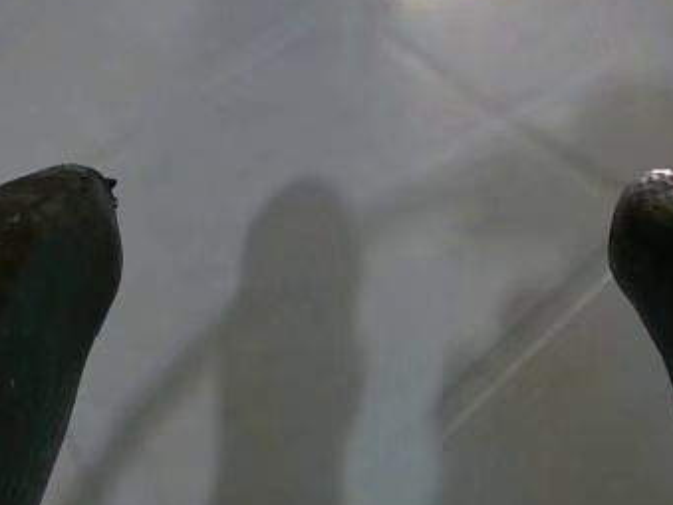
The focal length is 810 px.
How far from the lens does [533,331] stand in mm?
150

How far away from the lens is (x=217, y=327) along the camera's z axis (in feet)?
0.535

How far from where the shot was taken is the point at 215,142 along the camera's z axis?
0.205 metres

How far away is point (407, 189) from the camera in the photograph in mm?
181

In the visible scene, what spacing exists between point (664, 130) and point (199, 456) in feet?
0.403

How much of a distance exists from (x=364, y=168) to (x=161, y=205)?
0.049m

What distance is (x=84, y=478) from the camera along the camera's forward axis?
0.473 feet

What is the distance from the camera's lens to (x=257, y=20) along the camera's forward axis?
0.818 ft

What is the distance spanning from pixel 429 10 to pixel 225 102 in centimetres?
6.9

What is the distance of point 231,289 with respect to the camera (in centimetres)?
16.9

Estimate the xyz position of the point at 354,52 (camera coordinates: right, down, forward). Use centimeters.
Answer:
(0.5, -5.7, 22.7)

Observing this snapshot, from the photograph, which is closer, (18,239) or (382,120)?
(18,239)

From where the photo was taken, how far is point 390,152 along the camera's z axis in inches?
7.55

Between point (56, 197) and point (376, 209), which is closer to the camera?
point (56, 197)

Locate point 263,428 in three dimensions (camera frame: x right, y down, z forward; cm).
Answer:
(-1.3, 3.0, 14.6)

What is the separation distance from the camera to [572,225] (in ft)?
0.547

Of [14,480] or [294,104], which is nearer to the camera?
[14,480]

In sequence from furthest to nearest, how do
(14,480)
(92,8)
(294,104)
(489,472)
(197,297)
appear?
(92,8) > (294,104) > (197,297) > (489,472) > (14,480)

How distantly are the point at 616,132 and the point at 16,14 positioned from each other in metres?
0.210

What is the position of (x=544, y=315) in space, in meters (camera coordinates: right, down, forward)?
(0.038, 0.011, 0.152)

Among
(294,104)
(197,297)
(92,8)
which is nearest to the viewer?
(197,297)

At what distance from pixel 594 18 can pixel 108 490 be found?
0.563 feet

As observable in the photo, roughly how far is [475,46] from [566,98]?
3.4cm
